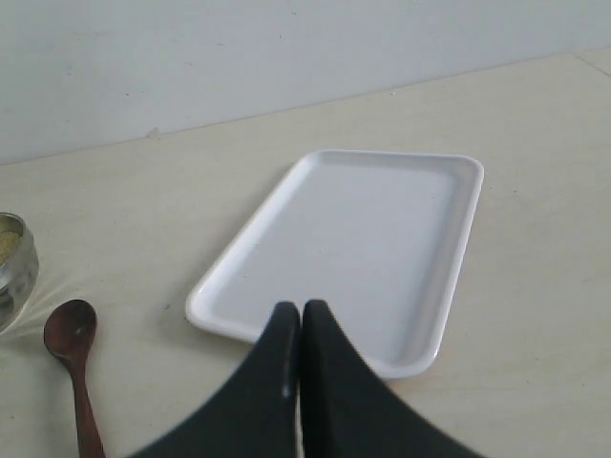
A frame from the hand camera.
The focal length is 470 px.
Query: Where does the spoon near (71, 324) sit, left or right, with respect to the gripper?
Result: That's left.
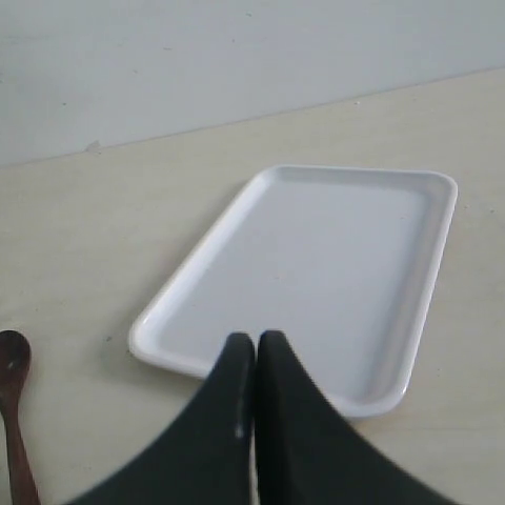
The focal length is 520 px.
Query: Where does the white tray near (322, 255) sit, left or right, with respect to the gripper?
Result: That's right.
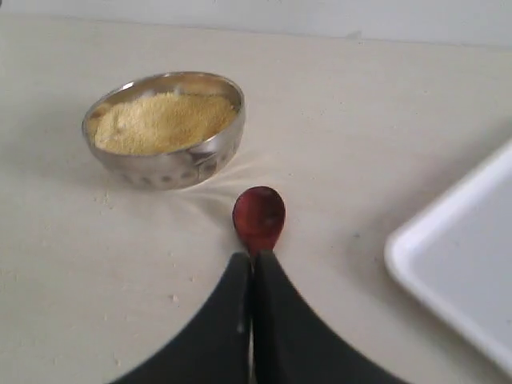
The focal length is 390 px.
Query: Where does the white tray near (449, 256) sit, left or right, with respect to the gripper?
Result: That's right.
